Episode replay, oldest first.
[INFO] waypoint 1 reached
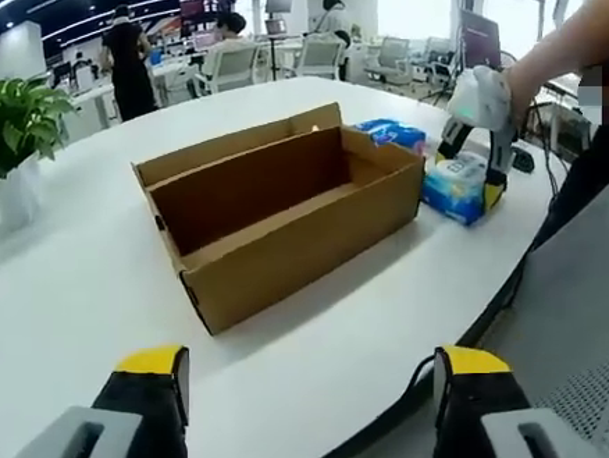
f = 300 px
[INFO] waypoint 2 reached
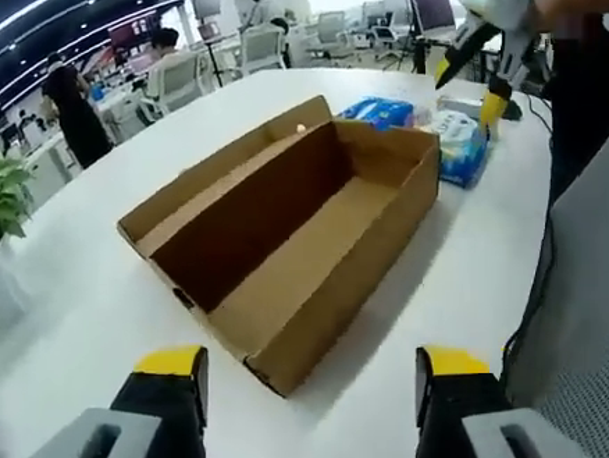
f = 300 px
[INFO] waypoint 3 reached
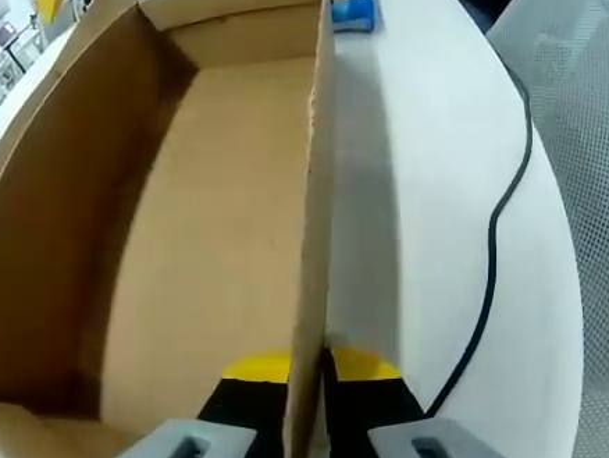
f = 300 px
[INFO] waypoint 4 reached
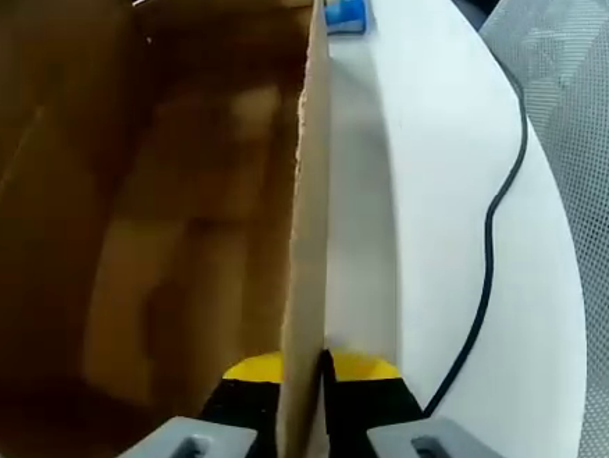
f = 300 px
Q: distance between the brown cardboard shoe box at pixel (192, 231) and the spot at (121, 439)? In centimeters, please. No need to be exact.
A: 14 centimeters
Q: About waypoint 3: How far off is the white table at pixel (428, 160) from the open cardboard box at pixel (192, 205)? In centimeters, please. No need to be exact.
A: 14 centimeters
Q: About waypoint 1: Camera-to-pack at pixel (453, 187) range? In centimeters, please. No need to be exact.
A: 35 centimeters
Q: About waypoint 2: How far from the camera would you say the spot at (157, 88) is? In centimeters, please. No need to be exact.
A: 199 centimeters
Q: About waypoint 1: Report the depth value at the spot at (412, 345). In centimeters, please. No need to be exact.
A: 24 centimeters
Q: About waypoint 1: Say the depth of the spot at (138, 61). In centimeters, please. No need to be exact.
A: 208 centimeters
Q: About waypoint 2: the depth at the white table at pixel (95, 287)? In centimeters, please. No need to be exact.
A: 37 centimeters
